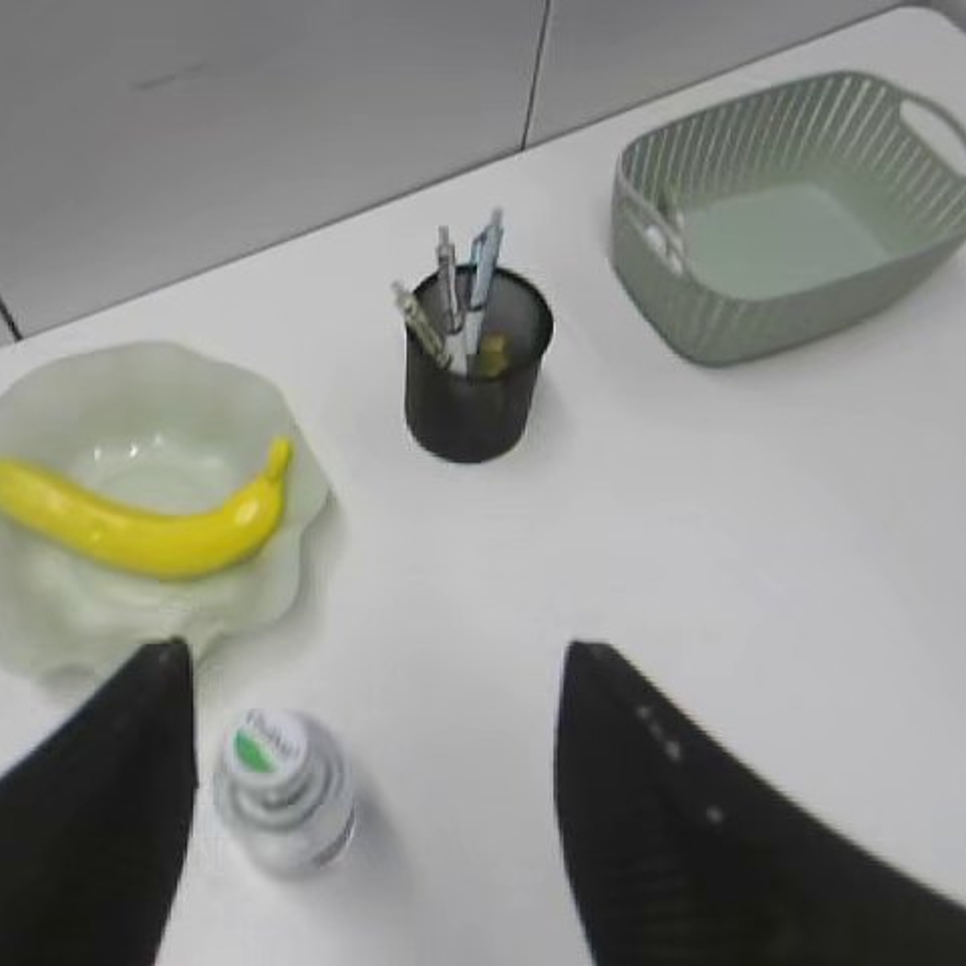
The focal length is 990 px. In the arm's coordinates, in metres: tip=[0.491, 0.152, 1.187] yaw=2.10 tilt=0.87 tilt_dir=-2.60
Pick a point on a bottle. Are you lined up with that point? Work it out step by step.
Bottle: pixel (282, 791)
Where the gripper would land, going straight down: (371, 933)
Gap right in the image ≈ -0.033 m
Gap up in the image ≈ 0.039 m
Image right, in the arm's axes = (cos(yaw), sin(yaw)) = (cos(2.10), sin(2.10)) = (-0.505, 0.863)
Image up, in the arm's axes = (-sin(yaw), cos(yaw)) = (-0.863, -0.505)
Move = gap right × image right + gap up × image up = -0.033 × (-0.505, 0.863) + 0.039 × (-0.863, -0.505) = (-0.017, -0.048) m
New position = tip + move = (0.491, 0.152) + (-0.017, -0.048) = (0.474, 0.104) m
Length of the move = √((-0.017)² + (-0.048)²) = 0.051 m
Lined up (within 0.02 m)? 0.051 ≥ 0.02, so no
